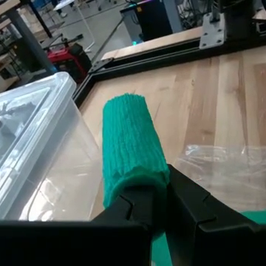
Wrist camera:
Point 82,68 or the roll @ 128,144, farther from camera?
Answer:
point 82,68
Which is closer to where the photo was taken from, point 126,69 or point 253,157?
Answer:
point 253,157
How much distance lies between the roll @ 128,144 and point 113,35, point to point (centimetres)? Number only.
Answer:
366.8
Which one is less deep in the scene, point 247,182 or point 184,213?
Answer:
point 184,213
What depth would a depth sensor at the camera report for point 113,35 (centimetres)? Number only.
Answer:
346.7
distance from camera to point 99,50 (centimetres)? Number only.
Answer:
317.2
what is distance between point 253,157 and point 247,182
Measure in centimetres. Number only.
Answer:
4.0
